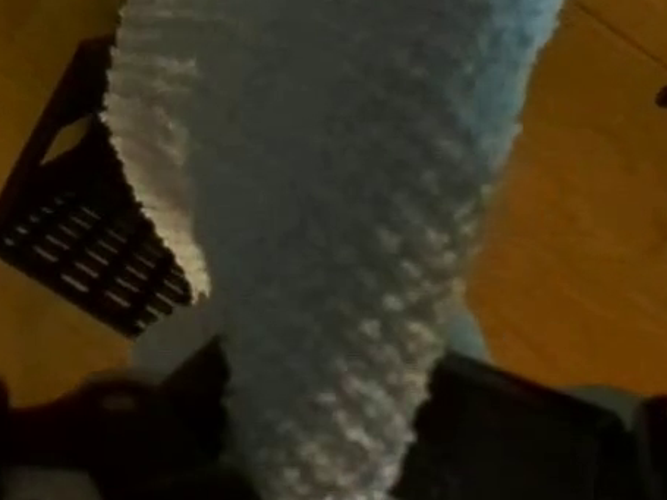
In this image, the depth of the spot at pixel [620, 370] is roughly 0.497 m.
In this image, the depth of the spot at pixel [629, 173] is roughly 0.474 m.
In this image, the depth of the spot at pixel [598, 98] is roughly 0.467 m.
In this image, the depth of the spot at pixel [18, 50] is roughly 0.466 m.
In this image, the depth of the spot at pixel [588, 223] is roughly 0.480 m.
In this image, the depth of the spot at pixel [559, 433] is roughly 0.129 m.
